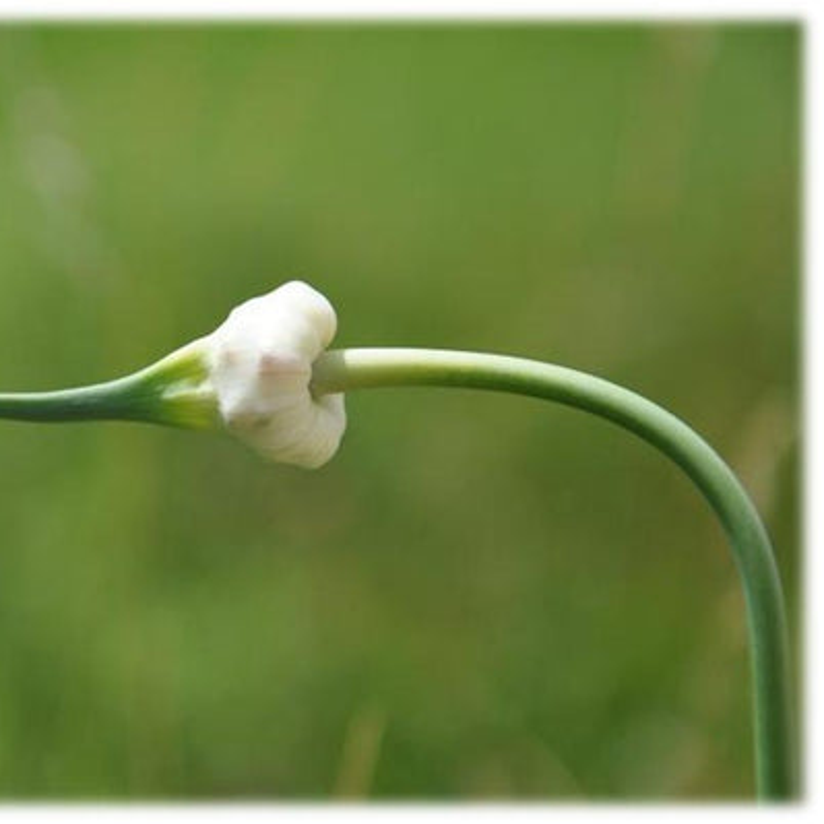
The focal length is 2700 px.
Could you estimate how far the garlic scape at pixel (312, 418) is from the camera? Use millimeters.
Approx. 414mm.
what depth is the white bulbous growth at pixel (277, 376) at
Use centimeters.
Approx. 41.1cm.
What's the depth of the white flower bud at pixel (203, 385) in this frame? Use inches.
Approx. 16.3in.
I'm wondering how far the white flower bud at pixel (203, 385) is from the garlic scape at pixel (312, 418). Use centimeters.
Approx. 1.8cm.
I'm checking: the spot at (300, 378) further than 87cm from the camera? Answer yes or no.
No.
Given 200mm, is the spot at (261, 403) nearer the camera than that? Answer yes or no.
No.
